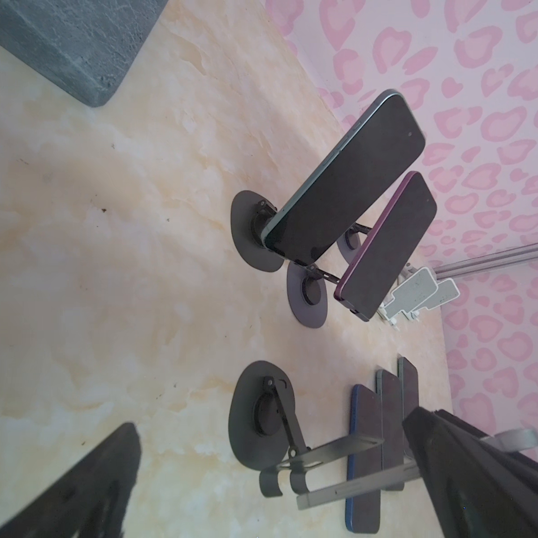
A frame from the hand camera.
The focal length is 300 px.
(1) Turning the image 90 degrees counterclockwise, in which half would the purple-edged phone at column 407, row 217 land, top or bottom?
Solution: top
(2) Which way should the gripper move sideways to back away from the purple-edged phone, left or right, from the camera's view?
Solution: left
